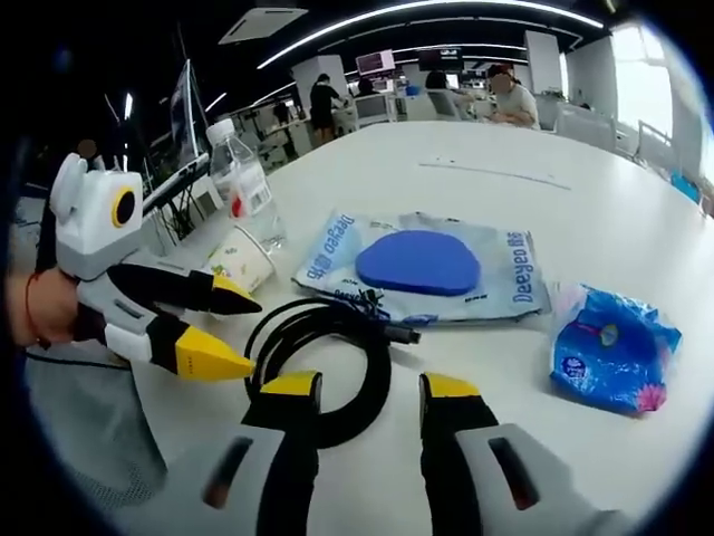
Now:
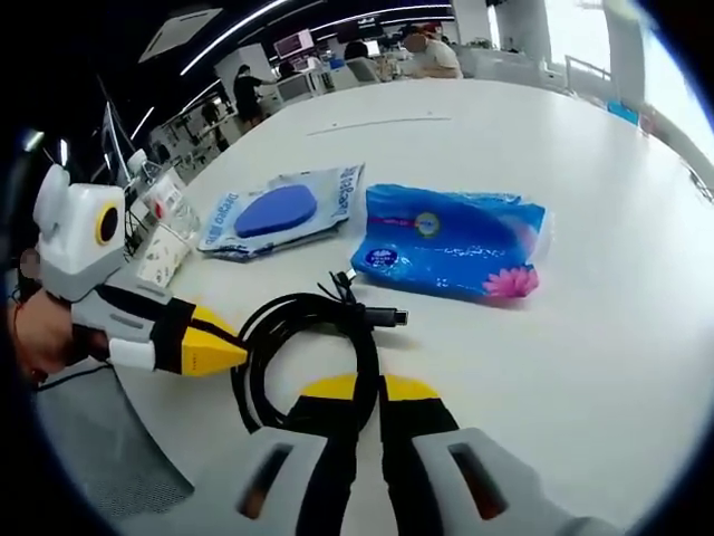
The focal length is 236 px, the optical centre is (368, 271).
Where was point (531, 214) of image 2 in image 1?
[672, 335]
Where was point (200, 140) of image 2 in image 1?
[266, 137]
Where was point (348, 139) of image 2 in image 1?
[478, 185]
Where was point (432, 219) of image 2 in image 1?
[614, 331]
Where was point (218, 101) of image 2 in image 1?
[290, 103]
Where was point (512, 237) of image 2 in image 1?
[654, 354]
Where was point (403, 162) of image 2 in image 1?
[554, 238]
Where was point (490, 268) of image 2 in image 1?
[638, 383]
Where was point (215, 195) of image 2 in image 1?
[305, 206]
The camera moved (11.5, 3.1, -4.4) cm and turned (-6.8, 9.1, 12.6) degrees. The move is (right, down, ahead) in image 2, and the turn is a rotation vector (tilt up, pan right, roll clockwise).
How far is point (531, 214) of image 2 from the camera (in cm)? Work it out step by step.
Match in image 1: (672, 335)
Lens distortion: too large to triangulate
Depth ≈ 13.0 cm
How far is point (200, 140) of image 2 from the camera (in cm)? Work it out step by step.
Match in image 1: (266, 137)
Lens distortion: too large to triangulate
Depth ≈ 333.2 cm
